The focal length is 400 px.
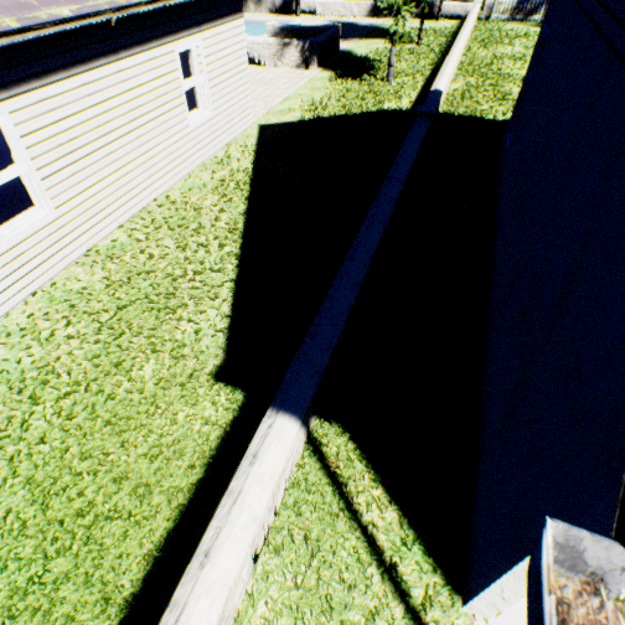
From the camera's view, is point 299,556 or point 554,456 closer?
point 554,456

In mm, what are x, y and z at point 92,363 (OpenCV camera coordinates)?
(-2986, 681, 5225)

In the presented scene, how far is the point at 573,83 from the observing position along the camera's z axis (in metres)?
4.24

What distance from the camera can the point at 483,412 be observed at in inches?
181

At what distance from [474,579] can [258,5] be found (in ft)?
110

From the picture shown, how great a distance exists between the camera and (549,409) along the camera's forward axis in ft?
8.95

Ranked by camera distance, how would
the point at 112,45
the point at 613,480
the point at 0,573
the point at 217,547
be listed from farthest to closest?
the point at 112,45 > the point at 0,573 > the point at 217,547 > the point at 613,480

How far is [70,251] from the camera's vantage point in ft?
21.9

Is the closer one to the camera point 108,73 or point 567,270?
point 567,270

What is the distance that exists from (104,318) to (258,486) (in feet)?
12.9

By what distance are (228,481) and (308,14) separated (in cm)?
3099

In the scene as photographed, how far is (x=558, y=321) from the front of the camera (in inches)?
117

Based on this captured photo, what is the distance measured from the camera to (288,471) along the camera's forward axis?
4.07 meters

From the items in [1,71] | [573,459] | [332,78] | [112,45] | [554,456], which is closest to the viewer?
[573,459]

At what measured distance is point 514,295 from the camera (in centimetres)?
451

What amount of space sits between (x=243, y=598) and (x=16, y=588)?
2039 mm

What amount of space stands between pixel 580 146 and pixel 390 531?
3863 millimetres

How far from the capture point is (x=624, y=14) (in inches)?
126

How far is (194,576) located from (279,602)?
3.31 feet

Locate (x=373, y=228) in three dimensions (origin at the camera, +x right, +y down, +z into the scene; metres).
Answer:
(0.93, -1.32, 6.17)

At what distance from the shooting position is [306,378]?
13.7 ft

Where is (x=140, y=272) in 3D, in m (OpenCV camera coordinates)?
(-2.94, -0.70, 6.56)
